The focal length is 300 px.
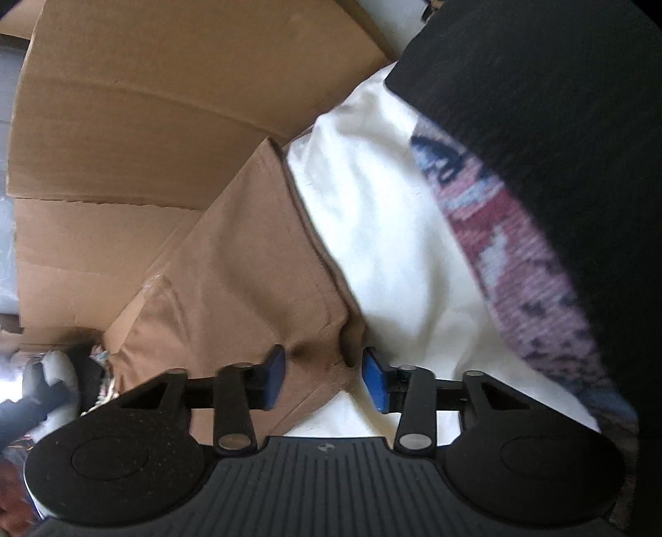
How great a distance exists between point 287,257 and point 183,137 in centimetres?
11.7

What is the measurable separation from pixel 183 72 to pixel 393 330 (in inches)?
7.17

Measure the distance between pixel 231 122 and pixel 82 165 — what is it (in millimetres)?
115

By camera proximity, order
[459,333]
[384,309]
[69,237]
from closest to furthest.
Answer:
1. [459,333]
2. [384,309]
3. [69,237]

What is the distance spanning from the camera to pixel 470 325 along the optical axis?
0.115 m

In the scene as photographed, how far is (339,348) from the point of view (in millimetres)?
157

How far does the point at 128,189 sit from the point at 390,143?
0.676 ft

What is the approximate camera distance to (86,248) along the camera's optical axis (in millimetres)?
278

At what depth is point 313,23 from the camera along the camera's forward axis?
13.2 centimetres

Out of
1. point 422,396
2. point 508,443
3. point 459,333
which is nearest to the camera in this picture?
point 508,443

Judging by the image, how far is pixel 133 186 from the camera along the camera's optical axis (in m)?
0.208

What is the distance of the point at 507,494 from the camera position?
1.41 inches

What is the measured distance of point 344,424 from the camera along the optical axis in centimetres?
14.6

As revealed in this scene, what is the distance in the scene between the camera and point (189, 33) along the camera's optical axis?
109 millimetres

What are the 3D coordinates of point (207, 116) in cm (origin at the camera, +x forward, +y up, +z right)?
(17.7, 11.0, -8.1)

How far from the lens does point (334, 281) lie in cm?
16.4

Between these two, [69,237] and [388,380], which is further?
[69,237]

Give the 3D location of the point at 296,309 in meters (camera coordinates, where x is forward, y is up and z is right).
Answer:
(0.180, -0.018, -0.019)

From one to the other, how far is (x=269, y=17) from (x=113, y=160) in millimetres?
143

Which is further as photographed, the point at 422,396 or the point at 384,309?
the point at 384,309

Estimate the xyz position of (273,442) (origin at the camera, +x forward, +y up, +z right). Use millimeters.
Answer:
(55, -33, -11)

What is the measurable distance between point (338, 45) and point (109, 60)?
0.449 ft

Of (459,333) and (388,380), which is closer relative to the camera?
(388,380)
